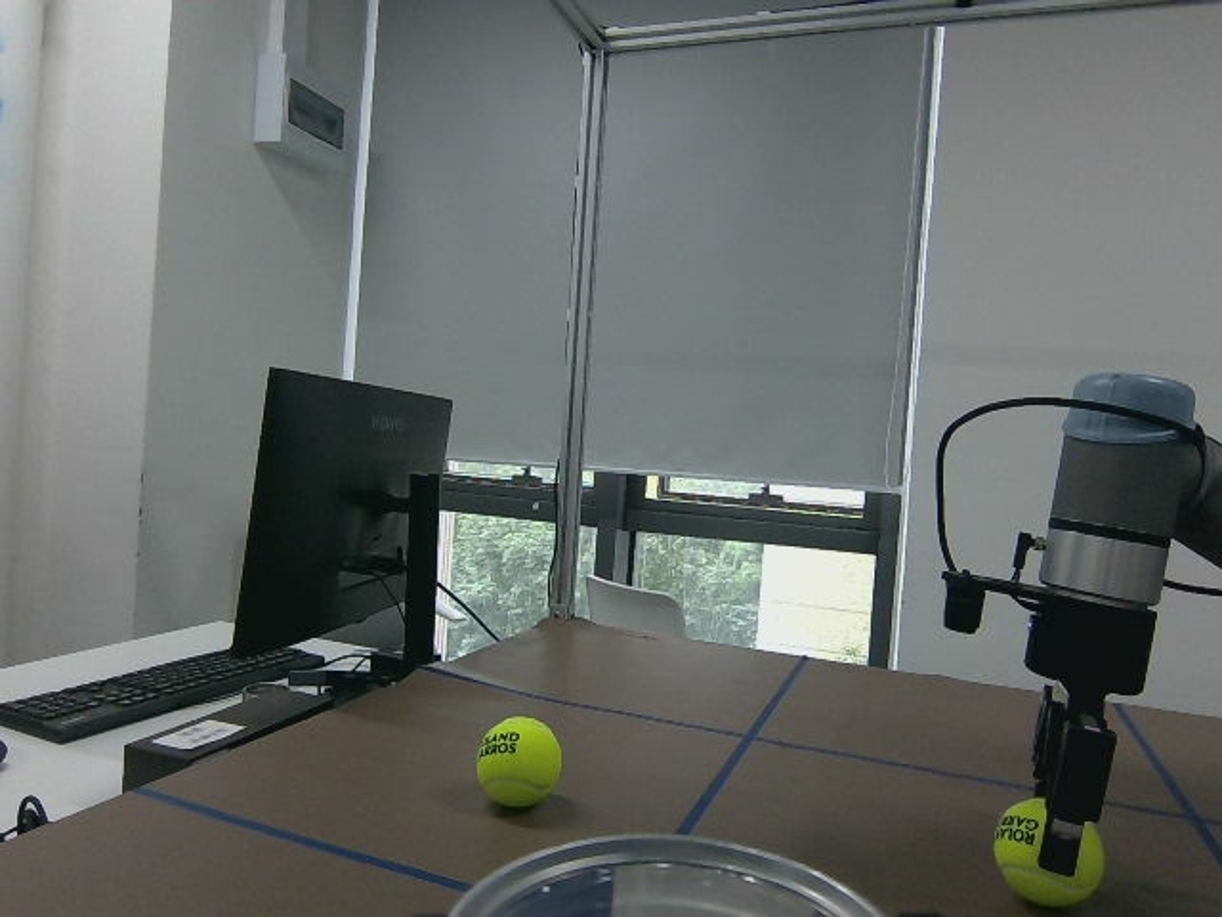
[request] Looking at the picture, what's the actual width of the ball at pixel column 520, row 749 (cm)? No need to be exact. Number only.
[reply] 6
